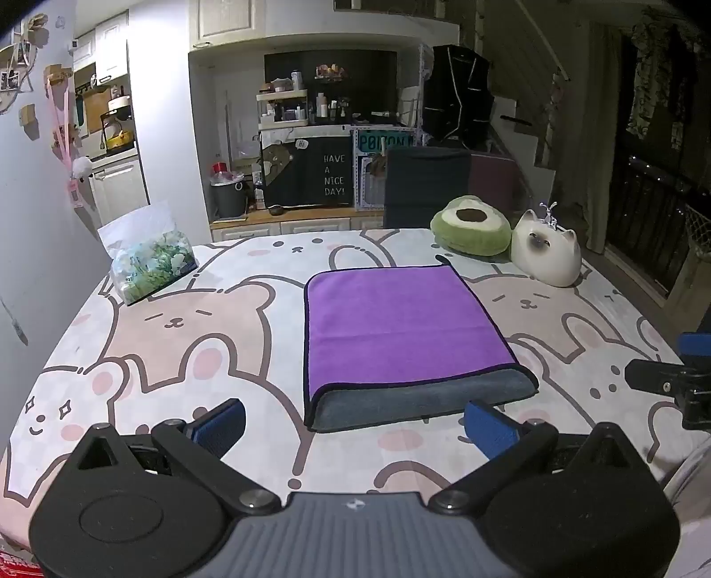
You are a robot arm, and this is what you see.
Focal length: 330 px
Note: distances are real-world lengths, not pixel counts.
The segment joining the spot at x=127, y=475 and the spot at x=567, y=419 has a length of 0.451 m.
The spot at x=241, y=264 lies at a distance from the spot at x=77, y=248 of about 0.732 m.
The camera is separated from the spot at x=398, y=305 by 0.528 m.
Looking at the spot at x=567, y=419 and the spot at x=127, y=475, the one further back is the spot at x=567, y=419.
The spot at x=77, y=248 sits 0.807 m from the camera.
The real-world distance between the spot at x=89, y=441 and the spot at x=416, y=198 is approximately 1.428 m.
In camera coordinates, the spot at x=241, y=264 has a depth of 0.644 m.
